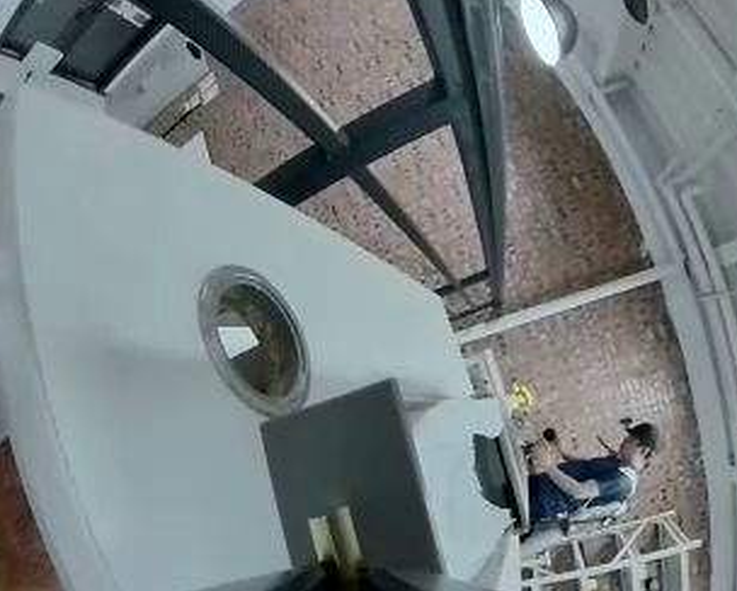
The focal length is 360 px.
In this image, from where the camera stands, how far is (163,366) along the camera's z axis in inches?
4.49

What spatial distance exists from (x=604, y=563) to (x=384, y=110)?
3845mm

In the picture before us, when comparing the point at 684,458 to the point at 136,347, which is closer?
the point at 136,347

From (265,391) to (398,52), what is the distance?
4.36m

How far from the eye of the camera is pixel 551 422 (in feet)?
9.50

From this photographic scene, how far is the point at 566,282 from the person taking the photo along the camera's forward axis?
3.02 m

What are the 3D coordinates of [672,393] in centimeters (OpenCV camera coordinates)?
(258.5, 67.5, 257.7)

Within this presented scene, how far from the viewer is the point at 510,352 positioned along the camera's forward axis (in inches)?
121.45

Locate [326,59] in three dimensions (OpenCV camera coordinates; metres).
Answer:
(-0.421, -2.619, 3.913)

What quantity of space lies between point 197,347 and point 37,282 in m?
0.06

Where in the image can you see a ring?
[250, 335]

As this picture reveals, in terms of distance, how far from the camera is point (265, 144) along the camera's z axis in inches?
156.76

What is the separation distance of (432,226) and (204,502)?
3.46m

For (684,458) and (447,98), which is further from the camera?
(684,458)

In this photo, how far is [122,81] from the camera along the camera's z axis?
4.03m

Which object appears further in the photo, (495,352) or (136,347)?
(495,352)

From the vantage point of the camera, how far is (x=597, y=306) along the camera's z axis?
2885mm

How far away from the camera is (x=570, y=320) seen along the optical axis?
2.95 meters
